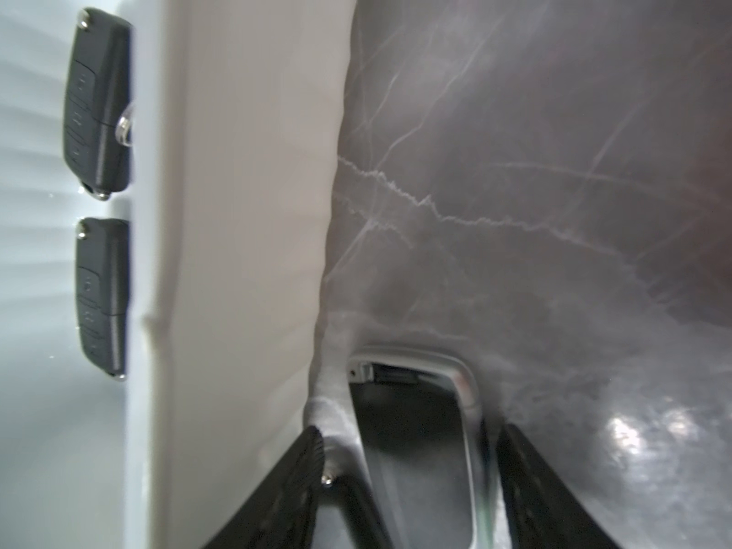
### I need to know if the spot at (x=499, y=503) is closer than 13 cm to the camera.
yes

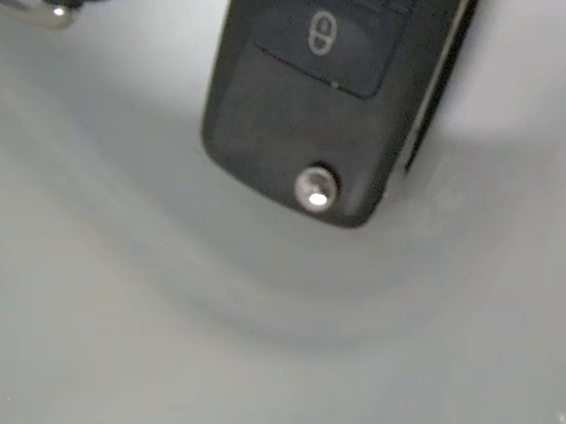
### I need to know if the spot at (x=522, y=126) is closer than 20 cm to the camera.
yes

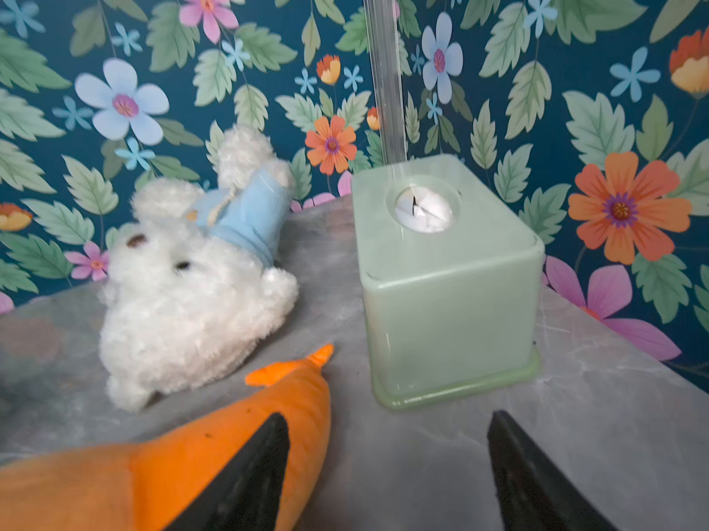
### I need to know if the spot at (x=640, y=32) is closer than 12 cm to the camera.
no

